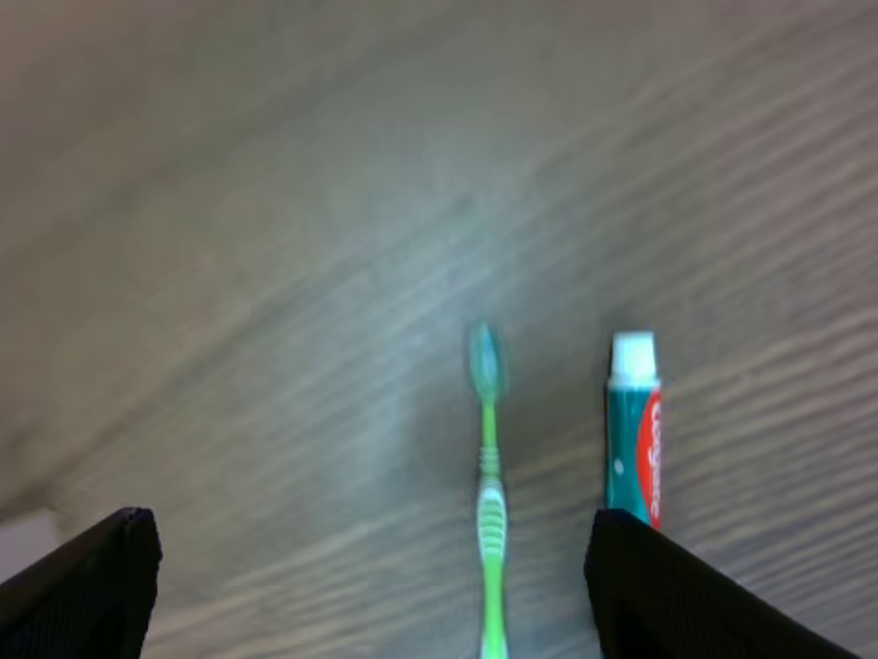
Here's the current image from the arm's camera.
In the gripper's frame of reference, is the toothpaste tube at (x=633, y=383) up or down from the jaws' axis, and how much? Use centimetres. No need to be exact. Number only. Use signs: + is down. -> 5
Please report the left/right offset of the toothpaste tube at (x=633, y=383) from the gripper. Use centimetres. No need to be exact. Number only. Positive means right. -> 11
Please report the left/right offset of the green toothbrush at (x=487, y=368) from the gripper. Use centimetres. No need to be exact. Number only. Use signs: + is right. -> 6
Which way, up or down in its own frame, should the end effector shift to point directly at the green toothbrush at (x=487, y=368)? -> down
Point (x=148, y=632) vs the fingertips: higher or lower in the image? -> lower
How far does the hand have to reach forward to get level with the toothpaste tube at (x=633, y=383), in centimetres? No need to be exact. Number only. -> 15
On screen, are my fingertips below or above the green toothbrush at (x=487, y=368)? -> below
